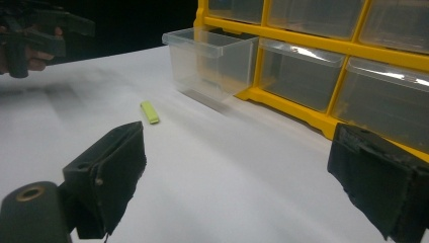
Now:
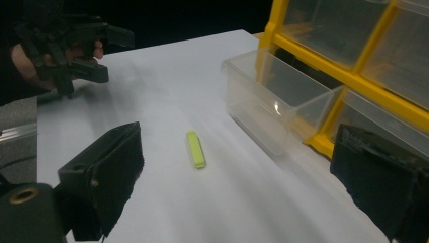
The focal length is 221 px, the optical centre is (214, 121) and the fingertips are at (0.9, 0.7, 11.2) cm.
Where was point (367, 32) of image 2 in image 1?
out of view
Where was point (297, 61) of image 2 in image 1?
[225, 33]
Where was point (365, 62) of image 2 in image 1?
[267, 15]
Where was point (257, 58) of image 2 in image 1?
[194, 35]
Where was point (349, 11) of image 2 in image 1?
out of view
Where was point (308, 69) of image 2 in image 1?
[233, 35]
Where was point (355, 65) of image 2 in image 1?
[261, 19]
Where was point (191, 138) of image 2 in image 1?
[145, 105]
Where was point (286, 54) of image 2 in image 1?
[216, 30]
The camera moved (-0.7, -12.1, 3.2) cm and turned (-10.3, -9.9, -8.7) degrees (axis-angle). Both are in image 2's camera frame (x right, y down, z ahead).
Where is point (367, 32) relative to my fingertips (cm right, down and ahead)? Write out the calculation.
Same point in image 1: out of view, so can't triangulate
Estimated depth ≈ 21.1 cm
Right of the camera ≈ 14.9 cm
Down from the camera ≈ -8.5 cm
From the fingertips = (right, down, depth) − fingertips = (14.9, -8.5, 21.1) − (0.9, 0.7, 11.2) = (14.0, -9.2, 9.9) cm
Between the fingers? no
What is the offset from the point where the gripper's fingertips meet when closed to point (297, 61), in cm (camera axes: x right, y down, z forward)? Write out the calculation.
Same point in image 1: (225, 33)
Lens distortion: small
Without the rotation = (225, 33) rotated by (10.3, 9.9, 8.7) degrees = (285, -15)
Shift in y = -15 − 61 = -76 px
Pixels from centre = -15 − 121 = -136 px
Depth = (focal length × move down − pixels from centre × move ahead) ÷ shift = (221 × (-12.1) − (-136) × 3.2) ÷ (-76) = (-2674.1 − (-435.2)) ÷ (-76) = -2238.9 ÷ (-76) = 29.5 cm
Right of the camera ≈ 11.3 cm
Down from the camera ≈ -8.1 cm
From the fingertips = (right, down, depth) − fingertips = (11.3, -8.1, 29.5) − (0.9, 0.7, 11.2) = (10.4, -8.8, 18.3) cm
Between the fingers? no
